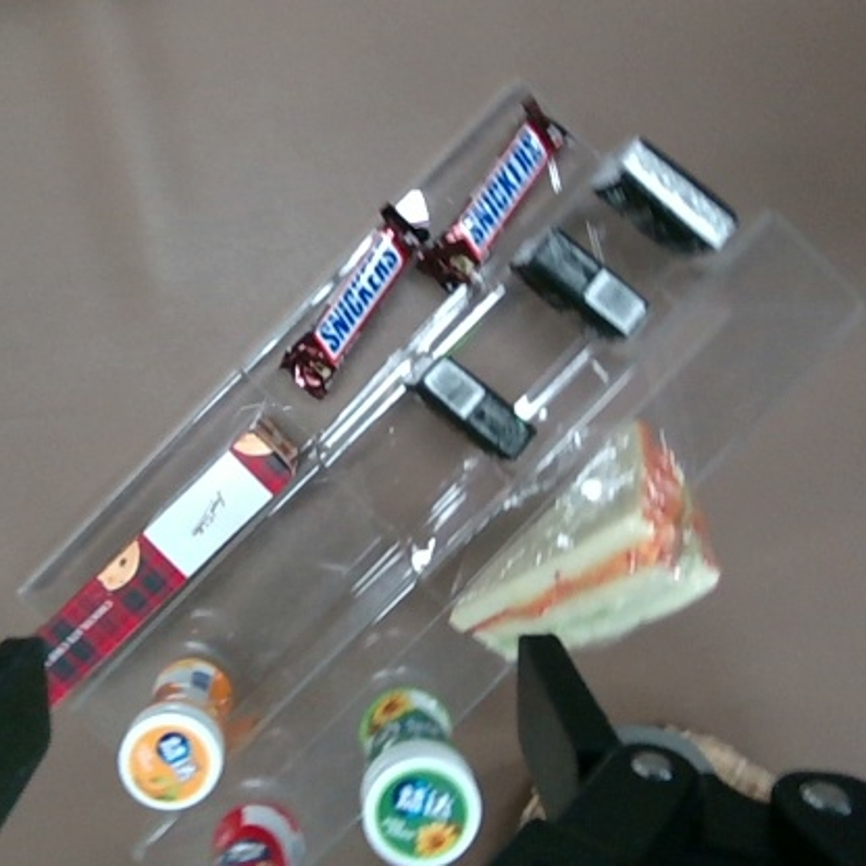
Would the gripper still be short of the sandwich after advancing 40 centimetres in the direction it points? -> no
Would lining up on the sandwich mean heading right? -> yes
